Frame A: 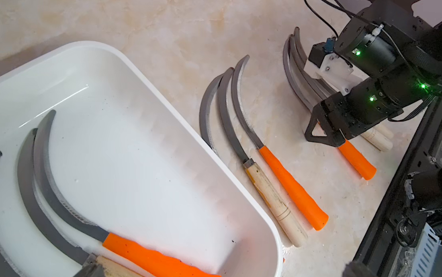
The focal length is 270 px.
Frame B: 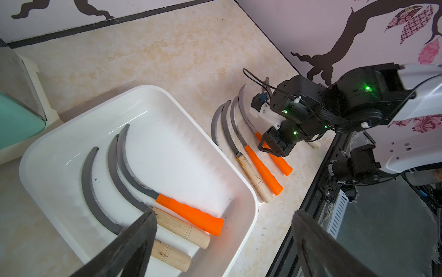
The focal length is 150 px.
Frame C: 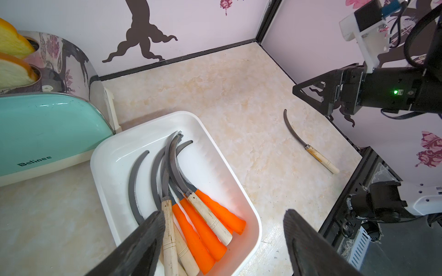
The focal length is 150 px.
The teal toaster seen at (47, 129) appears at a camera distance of two hundred fifty millimetres.
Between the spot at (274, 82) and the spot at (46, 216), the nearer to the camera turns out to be the spot at (46, 216).
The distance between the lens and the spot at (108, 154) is three hundred thirty-eight millimetres.
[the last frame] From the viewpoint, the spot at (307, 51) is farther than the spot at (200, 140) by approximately two hundred seventy-two millimetres.
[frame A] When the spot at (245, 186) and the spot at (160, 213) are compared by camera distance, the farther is the spot at (245, 186).
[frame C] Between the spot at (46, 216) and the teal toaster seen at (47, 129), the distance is one hundred seventy-six millimetres.
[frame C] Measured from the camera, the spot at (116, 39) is four hundred fifty-four millimetres away.
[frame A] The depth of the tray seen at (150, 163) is three hundred sixty-five millimetres.
